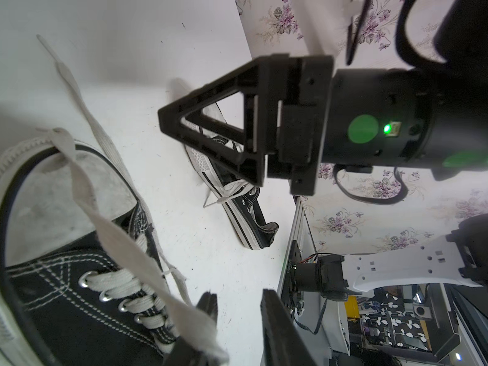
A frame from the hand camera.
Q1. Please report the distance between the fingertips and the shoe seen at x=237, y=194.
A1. 20 cm.

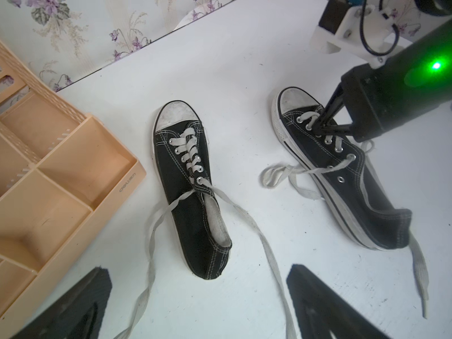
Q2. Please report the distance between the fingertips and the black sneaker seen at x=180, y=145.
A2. 20 cm.

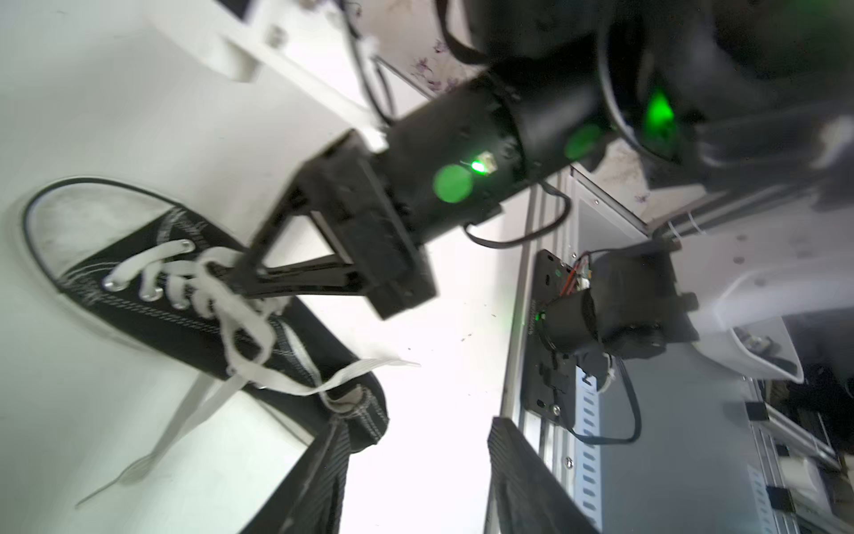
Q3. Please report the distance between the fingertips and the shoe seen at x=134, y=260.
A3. 19 cm.

